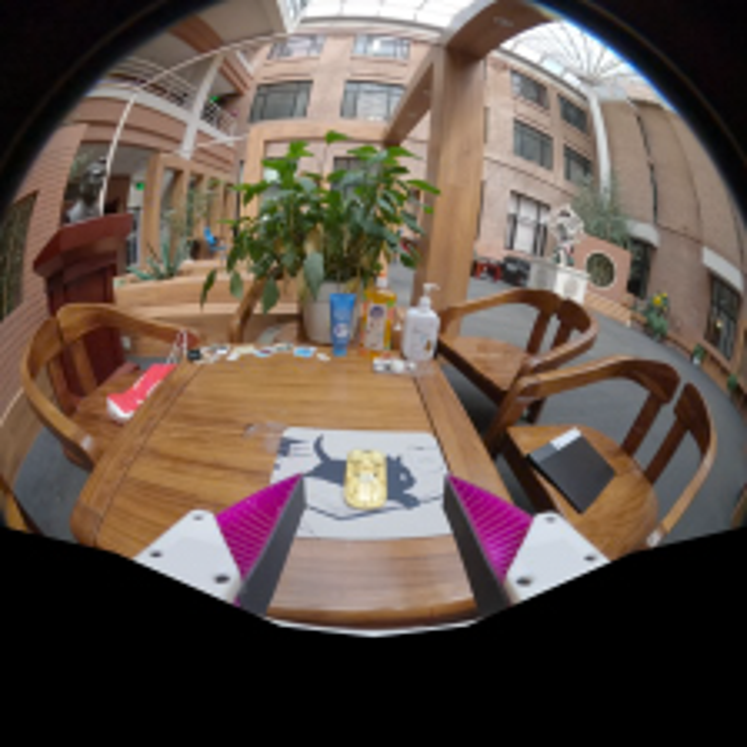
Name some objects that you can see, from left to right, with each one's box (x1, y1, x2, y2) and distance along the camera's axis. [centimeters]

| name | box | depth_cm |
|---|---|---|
| green potted plant | [227, 140, 440, 343] | 106.5 |
| gray cat placemat | [270, 427, 450, 540] | 41.5 |
| blue tube | [330, 293, 357, 357] | 68.5 |
| yellow soap bar | [343, 450, 387, 510] | 36.5 |
| orange bottle | [360, 273, 397, 353] | 67.4 |
| white pump bottle | [400, 283, 440, 360] | 73.0 |
| wooden chair | [437, 287, 597, 407] | 116.7 |
| black folder | [527, 430, 614, 514] | 63.8 |
| white statue | [547, 203, 584, 267] | 455.8 |

